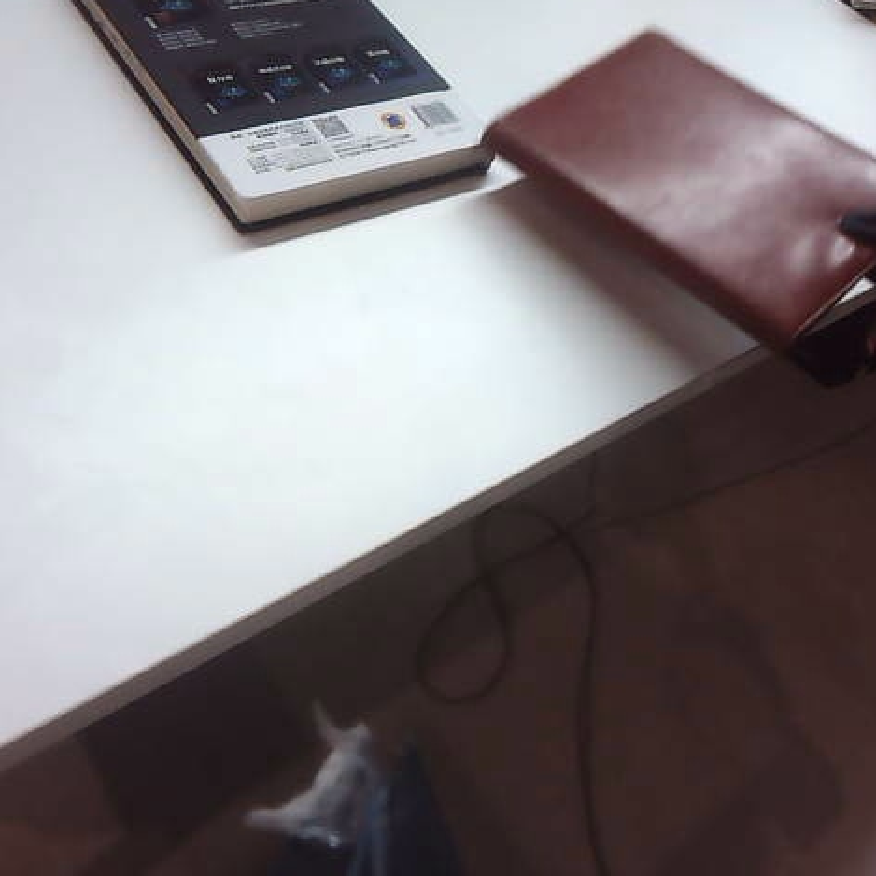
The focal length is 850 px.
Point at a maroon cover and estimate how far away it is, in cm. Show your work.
Position in the image: (721, 183)
Endpoints: (577, 73), (860, 275)
Span in the image = √((860 - 577)² + (275 - 73)²) = 348 px
True span ≈ 21.5 cm
Depth = focal length · true span / span in the image = 850 · 21.5 / 348 = 52.5 cm
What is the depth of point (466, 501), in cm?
39.8
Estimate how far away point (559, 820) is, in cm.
106.2
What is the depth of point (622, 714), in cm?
116.3
